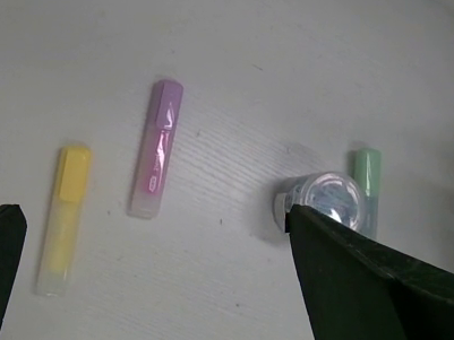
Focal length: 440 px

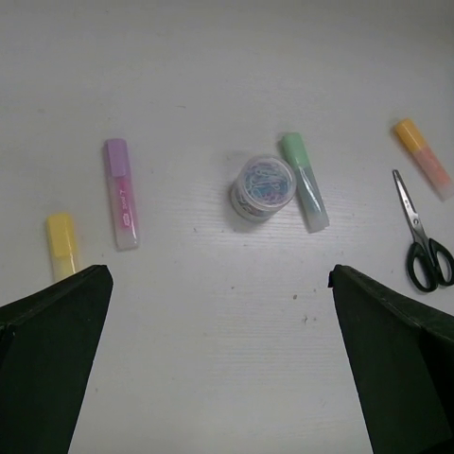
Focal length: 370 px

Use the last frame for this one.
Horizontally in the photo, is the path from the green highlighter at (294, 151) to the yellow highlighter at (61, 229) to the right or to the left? left
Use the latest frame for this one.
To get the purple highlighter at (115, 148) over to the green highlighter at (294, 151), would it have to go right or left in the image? right
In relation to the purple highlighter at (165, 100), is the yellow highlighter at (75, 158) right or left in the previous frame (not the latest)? left
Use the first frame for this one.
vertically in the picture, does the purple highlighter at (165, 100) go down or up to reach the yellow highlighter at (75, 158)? down
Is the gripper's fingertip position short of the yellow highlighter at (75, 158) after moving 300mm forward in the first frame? no
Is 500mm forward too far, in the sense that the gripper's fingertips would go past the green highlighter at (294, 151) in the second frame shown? yes
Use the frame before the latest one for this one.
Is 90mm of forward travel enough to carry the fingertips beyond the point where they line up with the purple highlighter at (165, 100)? no
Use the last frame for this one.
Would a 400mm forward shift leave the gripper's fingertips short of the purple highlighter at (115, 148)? no
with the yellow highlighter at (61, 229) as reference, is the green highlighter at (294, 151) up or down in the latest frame up
